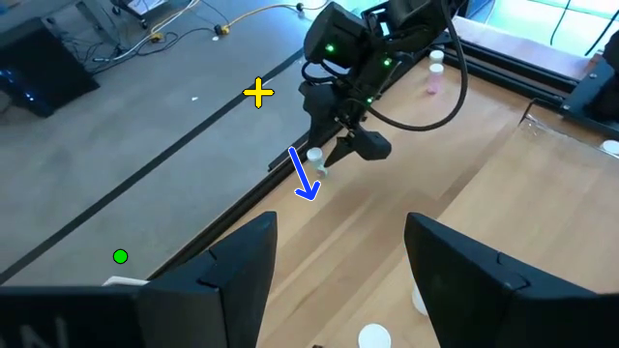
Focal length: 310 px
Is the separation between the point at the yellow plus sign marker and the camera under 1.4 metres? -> No
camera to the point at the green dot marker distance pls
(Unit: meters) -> 1.56 metres
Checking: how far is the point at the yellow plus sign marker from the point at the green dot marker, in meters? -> 1.26 metres
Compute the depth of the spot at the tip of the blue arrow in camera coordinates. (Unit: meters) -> 0.58 metres
